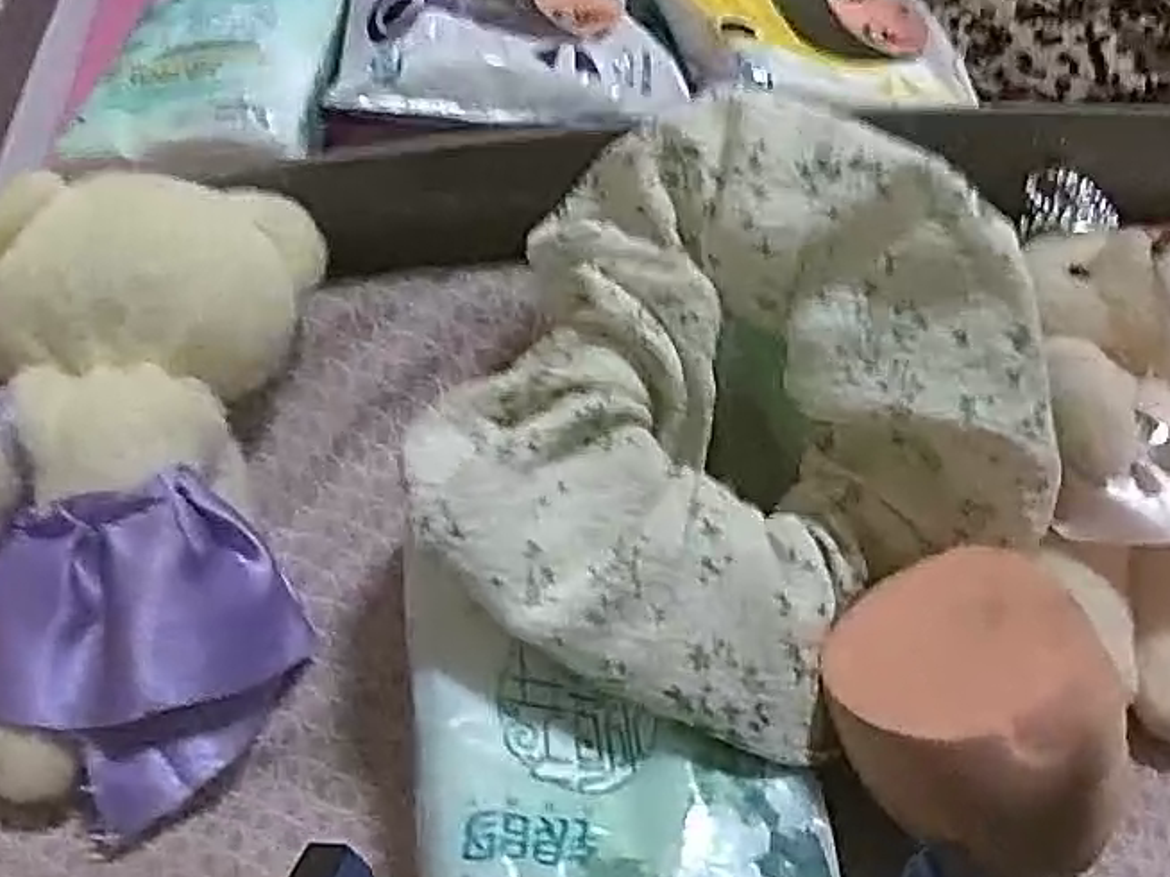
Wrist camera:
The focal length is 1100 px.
[request] Is it false that the leopard-print cloth @ (1051, 18) sits left of the photo's centre? Return JSON.
[reply] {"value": "yes"}
[request] Would you need to subtract from the floral cloth @ (782, 383)'s x-coordinate to reach the centre's x? Return JSON.
[reply] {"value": "yes"}
